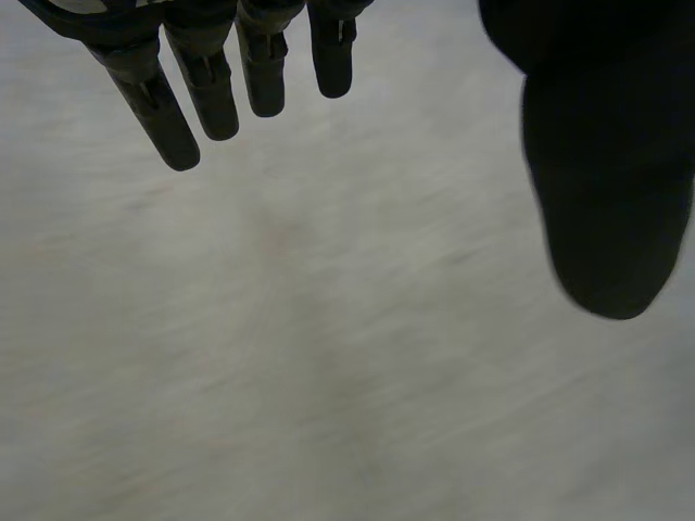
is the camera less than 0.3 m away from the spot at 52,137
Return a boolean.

False

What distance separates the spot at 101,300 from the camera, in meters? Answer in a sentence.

Relative to the camera, the spot at 101,300 sits at a depth of 0.564 m.

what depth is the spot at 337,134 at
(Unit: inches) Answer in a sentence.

From where the picture was taken, the spot at 337,134 is about 30.2 in away.

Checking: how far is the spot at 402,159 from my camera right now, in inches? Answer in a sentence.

In this image, the depth of the spot at 402,159 is roughly 30.8 in.

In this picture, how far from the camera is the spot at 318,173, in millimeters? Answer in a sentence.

Seen from the camera, the spot at 318,173 lies at a depth of 726 mm.

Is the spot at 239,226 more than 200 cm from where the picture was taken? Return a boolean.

False

